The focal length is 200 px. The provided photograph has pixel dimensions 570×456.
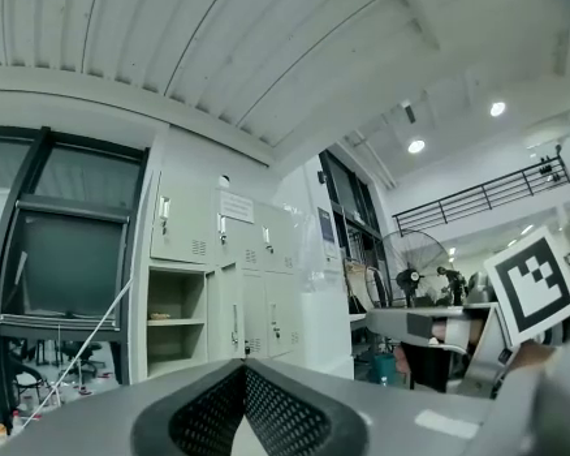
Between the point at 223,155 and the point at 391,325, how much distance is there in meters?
1.936

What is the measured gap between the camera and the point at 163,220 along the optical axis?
2.297 ft

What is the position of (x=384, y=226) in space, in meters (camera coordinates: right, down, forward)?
(3.141, -0.135, 6.131)

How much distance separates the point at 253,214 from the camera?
1.117 meters

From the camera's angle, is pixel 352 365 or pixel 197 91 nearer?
pixel 352 365

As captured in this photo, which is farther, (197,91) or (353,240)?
(353,240)

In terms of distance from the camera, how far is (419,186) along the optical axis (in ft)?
21.119

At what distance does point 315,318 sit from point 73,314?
161.6cm

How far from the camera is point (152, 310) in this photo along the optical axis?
34.03 inches

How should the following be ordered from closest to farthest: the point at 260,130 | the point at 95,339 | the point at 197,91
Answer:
the point at 95,339, the point at 197,91, the point at 260,130

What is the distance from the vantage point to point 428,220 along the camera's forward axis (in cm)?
607.9

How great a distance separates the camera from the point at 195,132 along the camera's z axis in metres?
1.618

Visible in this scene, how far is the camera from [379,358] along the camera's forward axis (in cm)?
192.2

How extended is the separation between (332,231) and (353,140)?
3686mm

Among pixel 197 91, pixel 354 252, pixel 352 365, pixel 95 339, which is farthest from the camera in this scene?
pixel 354 252

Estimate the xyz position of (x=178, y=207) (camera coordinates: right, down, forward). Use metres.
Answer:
(-0.455, -0.102, 0.786)

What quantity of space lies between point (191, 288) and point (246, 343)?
0.394 metres

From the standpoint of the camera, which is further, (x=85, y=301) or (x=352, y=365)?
(x=352, y=365)

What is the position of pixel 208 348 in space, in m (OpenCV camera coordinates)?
(-0.303, 0.491, 0.662)

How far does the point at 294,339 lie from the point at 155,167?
4.854ft

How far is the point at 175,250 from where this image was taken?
703 mm

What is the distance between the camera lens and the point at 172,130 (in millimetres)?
1477

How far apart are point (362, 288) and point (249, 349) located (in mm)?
2260
